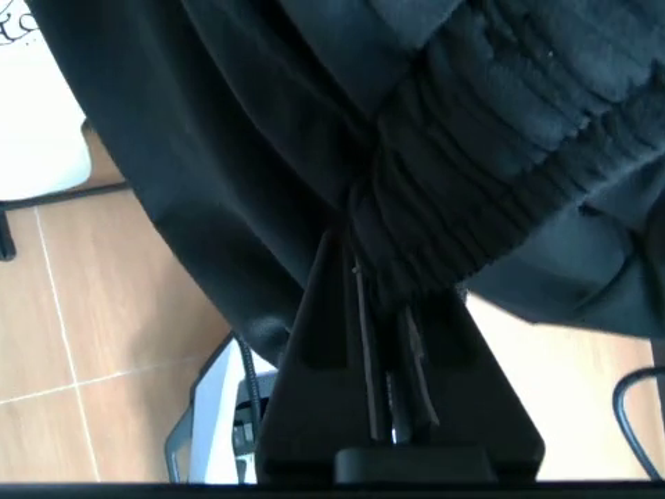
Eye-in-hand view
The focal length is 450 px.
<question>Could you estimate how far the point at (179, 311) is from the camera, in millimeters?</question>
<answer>about 1149mm</answer>
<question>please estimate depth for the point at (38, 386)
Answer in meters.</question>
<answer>about 1.072m</answer>
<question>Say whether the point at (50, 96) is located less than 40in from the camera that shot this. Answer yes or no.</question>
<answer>yes</answer>
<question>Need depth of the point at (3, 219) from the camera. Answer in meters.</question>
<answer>about 1.082m</answer>
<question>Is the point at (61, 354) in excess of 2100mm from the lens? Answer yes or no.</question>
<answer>no</answer>
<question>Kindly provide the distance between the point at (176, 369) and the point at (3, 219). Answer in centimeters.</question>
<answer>about 54.6cm</answer>
